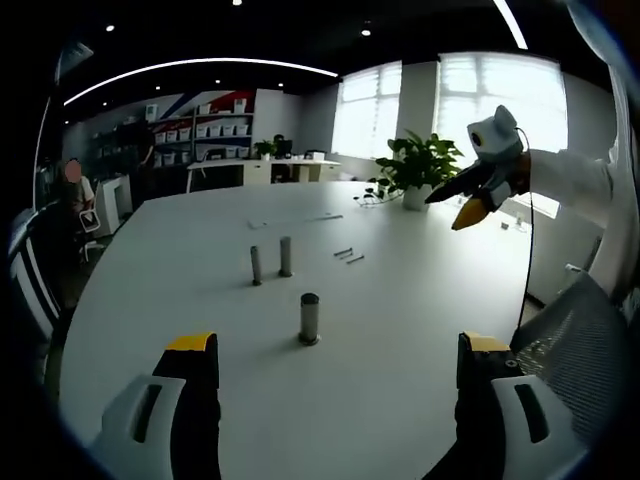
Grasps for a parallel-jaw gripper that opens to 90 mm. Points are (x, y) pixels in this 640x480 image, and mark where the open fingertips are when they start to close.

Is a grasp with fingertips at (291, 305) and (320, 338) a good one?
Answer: Yes

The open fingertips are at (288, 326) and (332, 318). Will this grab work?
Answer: Yes

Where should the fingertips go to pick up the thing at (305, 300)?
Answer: [[290, 318], [327, 320]]

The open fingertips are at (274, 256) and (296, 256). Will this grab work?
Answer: Yes

